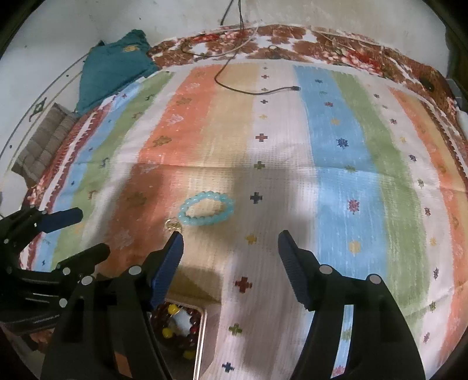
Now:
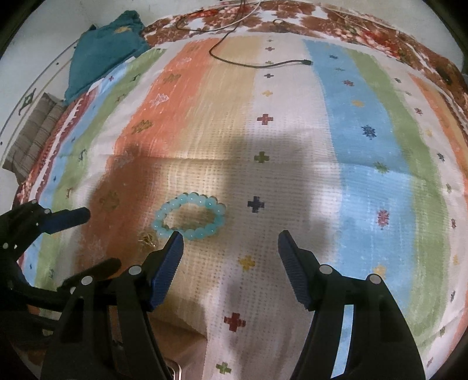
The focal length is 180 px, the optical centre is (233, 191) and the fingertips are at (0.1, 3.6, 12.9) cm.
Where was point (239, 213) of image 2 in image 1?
[244, 204]
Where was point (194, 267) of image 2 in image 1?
[211, 244]
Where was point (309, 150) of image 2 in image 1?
[295, 159]
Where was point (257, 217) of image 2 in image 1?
[257, 206]
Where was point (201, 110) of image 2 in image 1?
[212, 130]
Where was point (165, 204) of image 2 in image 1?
[188, 199]
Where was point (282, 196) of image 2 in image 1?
[275, 191]
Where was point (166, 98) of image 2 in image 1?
[181, 118]
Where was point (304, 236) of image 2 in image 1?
[293, 219]
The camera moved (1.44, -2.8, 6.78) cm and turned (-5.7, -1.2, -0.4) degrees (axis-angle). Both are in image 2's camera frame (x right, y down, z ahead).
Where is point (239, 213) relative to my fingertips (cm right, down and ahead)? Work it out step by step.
Same point in image 1: (244, 204)
Lens distortion: small
Corrected for the turn = (244, 204) rotated by (5.7, 1.2, 0.4) degrees = (248, 186)
Parallax in y = 186 - 213 = -27 px
Pixels from centre = 186 - 191 = -5 px
Depth = (focal length * move down - pixels from centre * move ahead) / parallax = (180 * (-2.8) - (-5) * 6.78) / (-27) = (-504 - (-33.9)) / (-27) = -470.1 / (-27) = 17.4 cm
Right of the camera = (x - centre x) * depth / focal length = (239 - 233) * 17.4 / 180 = 0.6 cm
Down from the camera = (y - centre y) * depth / focal length = (213 - 191) * 17.4 / 180 = 2.1 cm
Offset = (right, down, depth) - fingertips = (0.6, 2.1, 17.4) - (0.1, 3.6, 12.9) = (0.5, -1.5, 4.5) cm
Between the fingers? no
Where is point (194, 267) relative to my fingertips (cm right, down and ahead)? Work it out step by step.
Same point in image 1: (211, 244)
Lens distortion: too large to triangulate
Depth ≈ 15.8 cm
Right of the camera ≈ -3.8 cm
Down from the camera ≈ 7.2 cm
Offset = (right, down, depth) - fingertips = (-3.8, 7.2, 15.8) - (0.1, 3.6, 12.9) = (-3.9, 3.6, 2.9) cm
Between the fingers? no
